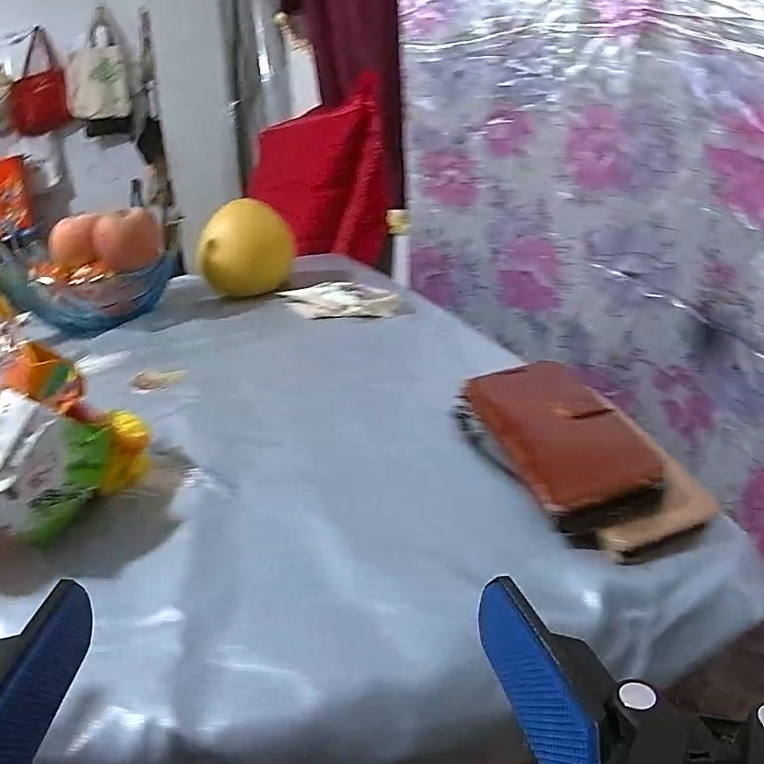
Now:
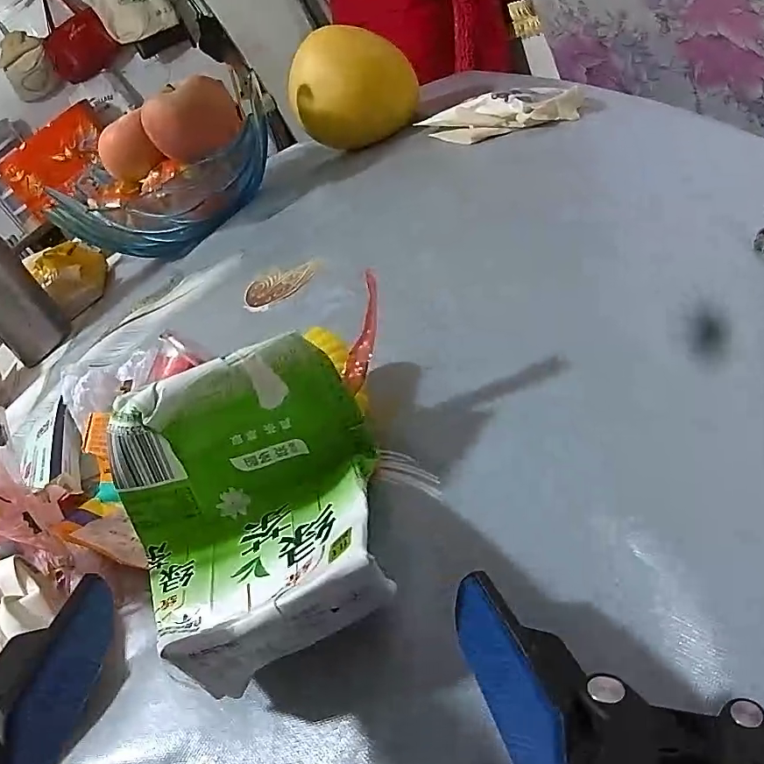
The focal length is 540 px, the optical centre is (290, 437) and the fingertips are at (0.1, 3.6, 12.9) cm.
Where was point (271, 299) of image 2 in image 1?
[150, 387]
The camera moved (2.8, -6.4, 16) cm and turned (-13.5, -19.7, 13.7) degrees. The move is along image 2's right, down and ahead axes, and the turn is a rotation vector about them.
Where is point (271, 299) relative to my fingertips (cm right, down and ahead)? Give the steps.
Same point in image 1: (150, 387)
Lens distortion: too large to triangulate
Depth: about 34.2 cm
Right of the camera: about -1.2 cm
Down from the camera: about -9.0 cm
Offset = (right, down, depth) - fingertips = (-1.2, -9.0, 34.2) - (0.1, 3.6, 12.9) = (-1.3, -12.6, 21.3) cm
If I closed now, would that point be between the fingertips? no
